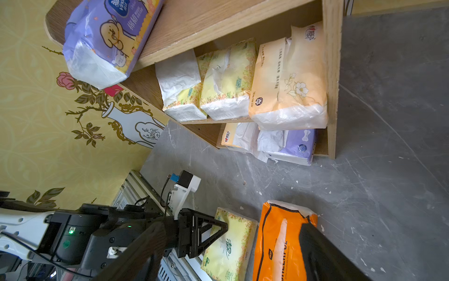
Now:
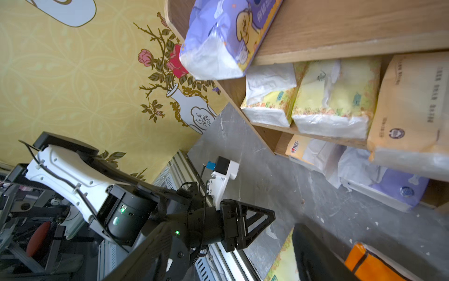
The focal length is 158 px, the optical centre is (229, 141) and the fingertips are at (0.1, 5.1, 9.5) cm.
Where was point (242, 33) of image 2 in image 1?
[111, 40]
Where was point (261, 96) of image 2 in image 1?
[175, 96]
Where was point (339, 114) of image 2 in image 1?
[229, 97]
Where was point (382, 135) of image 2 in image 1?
[252, 105]
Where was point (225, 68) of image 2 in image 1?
[109, 73]
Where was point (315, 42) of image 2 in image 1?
[170, 40]
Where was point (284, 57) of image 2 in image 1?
[156, 56]
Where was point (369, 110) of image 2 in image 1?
[248, 89]
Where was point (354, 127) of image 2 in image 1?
[243, 105]
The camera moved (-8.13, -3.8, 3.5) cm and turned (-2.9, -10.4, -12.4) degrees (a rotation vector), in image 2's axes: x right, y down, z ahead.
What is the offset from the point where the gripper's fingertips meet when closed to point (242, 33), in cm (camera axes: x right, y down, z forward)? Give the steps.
Match in image 1: (111, 40)
Lens distortion: small
Without the rotation = (111, 40) rotated by (2.9, 10.4, 12.4) degrees = (170, 20)
Disparity in x = 170 - 242 = -72 px
Pixels from centre = 170 - 229 = -59 px
Depth = (focal length · move right - pixels from centre · move ahead) / disparity = (158 · (-8.13) - (-59) · 3.5) / (-72) = (-1284.54 - (-206.5)) / (-72) = -1078.04 / (-72) = 15.0 cm
Right of the camera ≈ 1.2 cm
Down from the camera ≈ -9.6 cm
Offset = (right, down, depth) - fingertips = (1.2, -9.6, 15.0) - (0.1, 5.1, 9.5) = (1.1, -14.7, 5.5) cm
Would closing now pinch that exact spot? no
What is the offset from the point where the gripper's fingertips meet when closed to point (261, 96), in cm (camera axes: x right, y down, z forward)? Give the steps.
Match in image 1: (175, 96)
Lens distortion: small
Without the rotation = (175, 96) rotated by (2.9, 10.4, 12.4) degrees = (216, 82)
Disparity in x = 216 - 261 = -45 px
Pixels from centre = 216 - 229 = -13 px
Depth = (focal length · move right - pixels from centre · move ahead) / disparity = (158 · (-8.13) - (-13) · 3.5) / (-45) = (-1284.54 - (-45.5)) / (-45) = -1239.04 / (-45) = 27.5 cm
Right of the camera ≈ 5.6 cm
Down from the camera ≈ -7.3 cm
Offset = (right, down, depth) - fingertips = (5.6, -7.3, 27.5) - (0.1, 5.1, 9.5) = (5.5, -12.4, 18.0) cm
Would closing now pinch that exact spot? no
